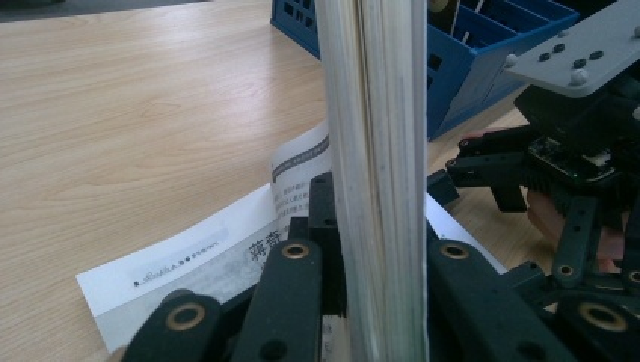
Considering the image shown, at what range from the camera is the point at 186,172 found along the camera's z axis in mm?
231

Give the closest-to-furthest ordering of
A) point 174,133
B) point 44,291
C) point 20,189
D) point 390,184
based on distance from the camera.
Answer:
point 390,184, point 44,291, point 20,189, point 174,133

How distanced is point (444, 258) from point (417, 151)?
0.090 ft

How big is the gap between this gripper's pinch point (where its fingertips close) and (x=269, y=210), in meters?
0.105

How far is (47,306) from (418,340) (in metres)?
0.183

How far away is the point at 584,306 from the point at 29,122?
1.044ft

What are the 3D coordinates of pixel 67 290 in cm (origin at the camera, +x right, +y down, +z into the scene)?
(-13.0, 5.6, 16.7)

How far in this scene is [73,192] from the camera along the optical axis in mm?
204

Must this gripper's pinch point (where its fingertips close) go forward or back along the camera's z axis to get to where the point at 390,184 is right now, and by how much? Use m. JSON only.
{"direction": "back", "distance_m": 0.051}

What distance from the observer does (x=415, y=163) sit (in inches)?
2.40

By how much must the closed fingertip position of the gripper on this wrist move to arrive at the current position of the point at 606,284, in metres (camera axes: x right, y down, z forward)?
(0.102, 0.033, 0.014)

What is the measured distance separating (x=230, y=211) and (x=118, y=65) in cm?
20.0

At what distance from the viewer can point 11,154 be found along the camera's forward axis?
21.4 centimetres

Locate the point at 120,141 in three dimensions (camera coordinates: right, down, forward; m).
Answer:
(-0.147, -0.030, 0.239)

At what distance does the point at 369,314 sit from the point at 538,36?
1.168ft

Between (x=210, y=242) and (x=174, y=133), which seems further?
(x=174, y=133)

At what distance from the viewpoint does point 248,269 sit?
0.613 feet

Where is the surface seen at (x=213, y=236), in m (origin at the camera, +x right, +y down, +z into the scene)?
(-0.064, 0.033, 0.195)

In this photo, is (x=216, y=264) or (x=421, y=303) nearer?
(x=421, y=303)

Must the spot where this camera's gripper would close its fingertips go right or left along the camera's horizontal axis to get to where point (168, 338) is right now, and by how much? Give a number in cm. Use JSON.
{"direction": "left", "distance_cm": 3.5}

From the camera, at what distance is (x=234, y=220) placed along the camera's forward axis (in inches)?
7.98

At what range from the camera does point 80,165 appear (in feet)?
0.717

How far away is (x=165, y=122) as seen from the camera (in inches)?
10.23

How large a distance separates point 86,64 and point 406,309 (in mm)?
345

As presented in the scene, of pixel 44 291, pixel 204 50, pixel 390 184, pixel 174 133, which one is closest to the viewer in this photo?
pixel 390 184

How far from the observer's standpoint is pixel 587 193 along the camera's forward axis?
15.9 centimetres

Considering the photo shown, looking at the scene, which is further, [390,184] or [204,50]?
[204,50]
